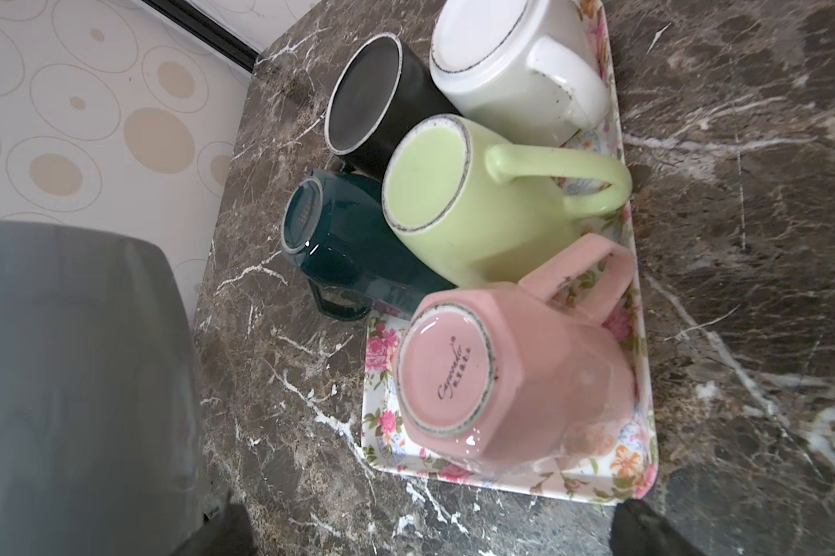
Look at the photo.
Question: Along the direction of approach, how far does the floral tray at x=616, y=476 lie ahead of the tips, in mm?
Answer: 78 millimetres

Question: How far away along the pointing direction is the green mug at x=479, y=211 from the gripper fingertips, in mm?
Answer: 111 millimetres

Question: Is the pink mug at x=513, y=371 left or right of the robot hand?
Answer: right

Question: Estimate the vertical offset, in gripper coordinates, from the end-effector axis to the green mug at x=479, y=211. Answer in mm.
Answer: up: 45 millimetres

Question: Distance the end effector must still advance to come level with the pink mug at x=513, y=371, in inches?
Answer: 1.7 inches

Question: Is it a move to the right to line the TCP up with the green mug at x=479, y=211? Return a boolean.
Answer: true

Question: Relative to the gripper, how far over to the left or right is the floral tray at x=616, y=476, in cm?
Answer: right: 9.3 centimetres

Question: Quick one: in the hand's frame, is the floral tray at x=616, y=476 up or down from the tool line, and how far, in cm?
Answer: down: 7.5 centimetres

